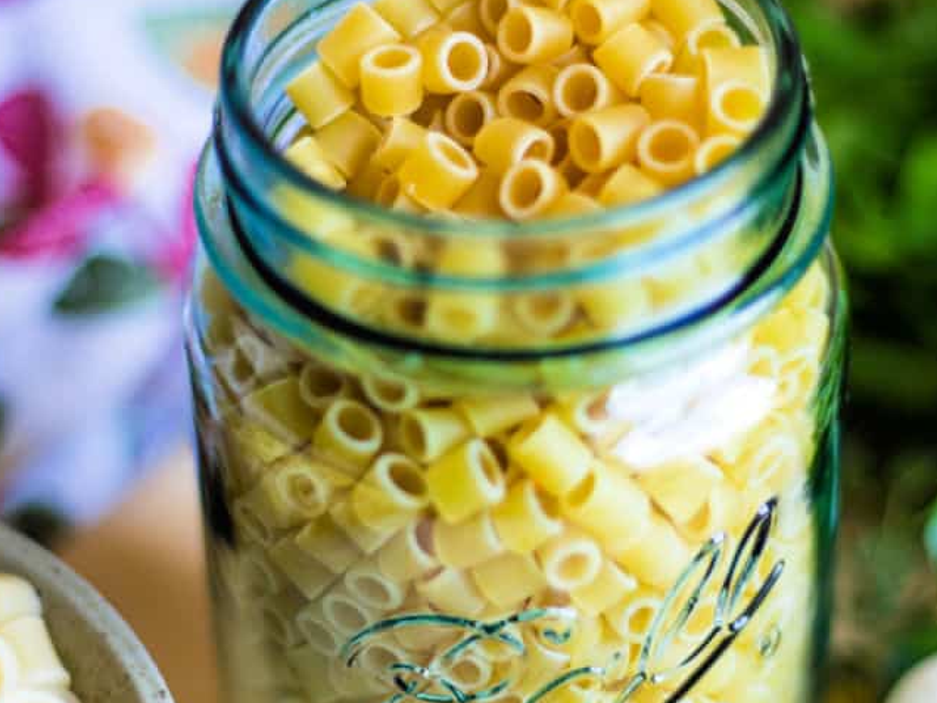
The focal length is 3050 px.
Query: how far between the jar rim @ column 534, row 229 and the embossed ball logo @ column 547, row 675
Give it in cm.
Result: 6.2 cm
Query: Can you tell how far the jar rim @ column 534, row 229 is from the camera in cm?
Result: 34.5 cm
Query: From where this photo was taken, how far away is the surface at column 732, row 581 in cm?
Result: 38.2 cm
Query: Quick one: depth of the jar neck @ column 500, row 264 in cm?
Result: 34.8 cm
